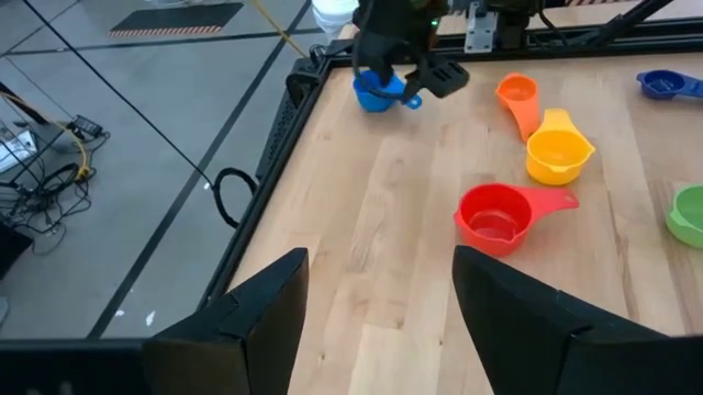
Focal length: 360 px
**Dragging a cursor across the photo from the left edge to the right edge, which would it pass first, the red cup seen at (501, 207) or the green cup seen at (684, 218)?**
the red cup

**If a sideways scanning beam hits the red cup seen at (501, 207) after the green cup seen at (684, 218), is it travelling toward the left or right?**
left

